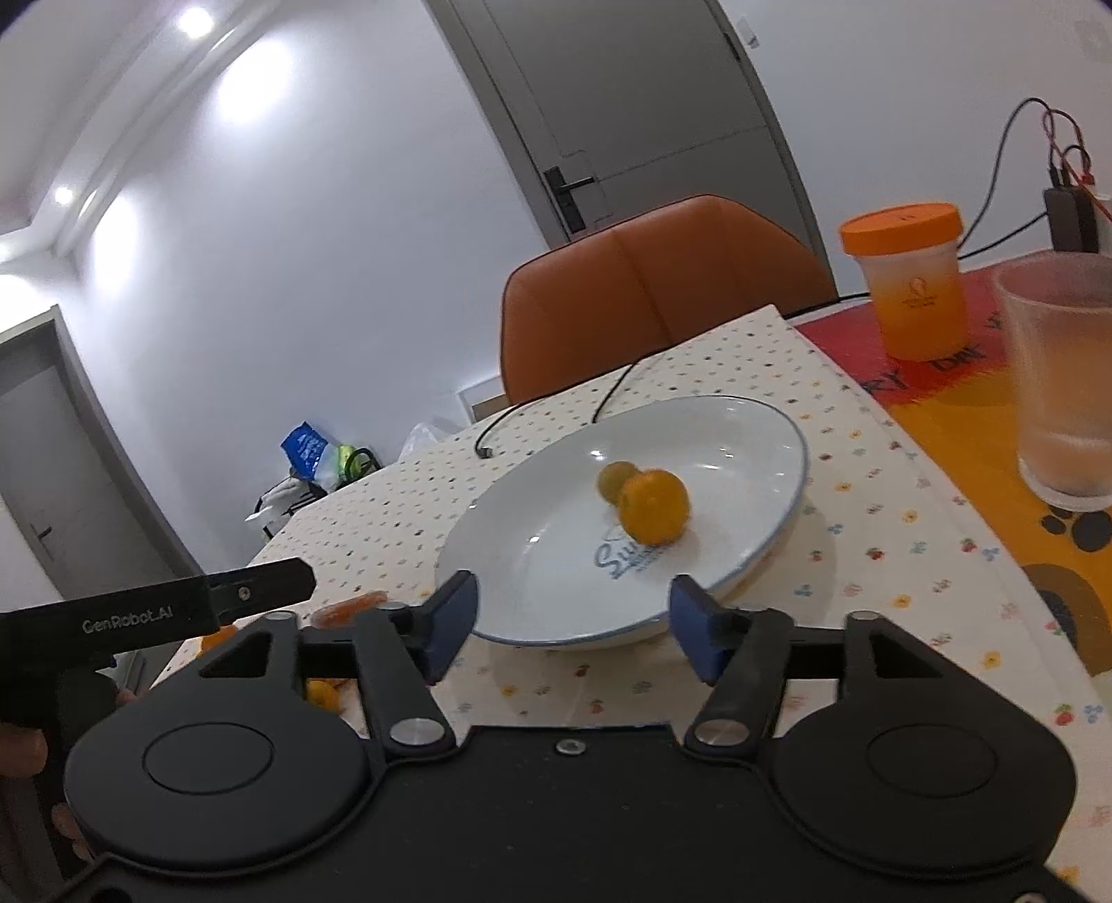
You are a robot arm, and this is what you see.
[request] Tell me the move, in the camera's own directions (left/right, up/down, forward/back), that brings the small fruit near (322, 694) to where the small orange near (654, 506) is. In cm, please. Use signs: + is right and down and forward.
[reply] [18.2, -10.9, 1.2]
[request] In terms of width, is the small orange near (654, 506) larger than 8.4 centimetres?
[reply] no
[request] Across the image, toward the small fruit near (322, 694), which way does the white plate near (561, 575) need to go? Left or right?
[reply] left
